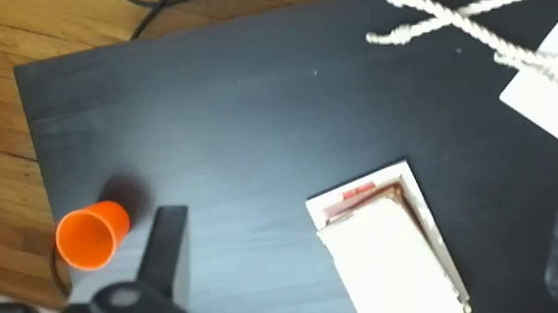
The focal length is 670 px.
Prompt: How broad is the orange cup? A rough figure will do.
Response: approximately 9cm

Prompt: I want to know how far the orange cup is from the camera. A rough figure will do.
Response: approximately 88cm

